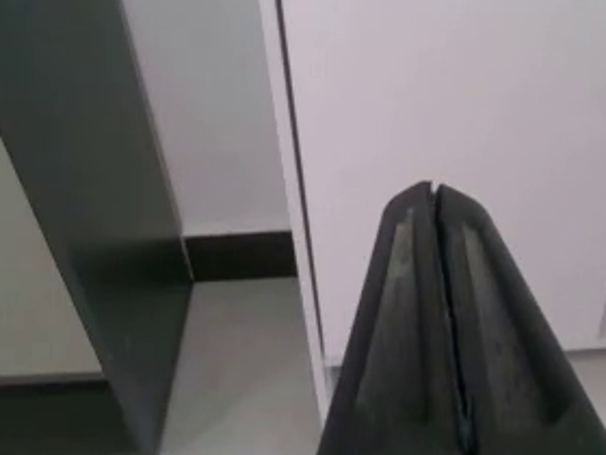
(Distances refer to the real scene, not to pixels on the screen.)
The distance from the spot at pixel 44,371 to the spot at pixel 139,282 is 13.0 centimeters.
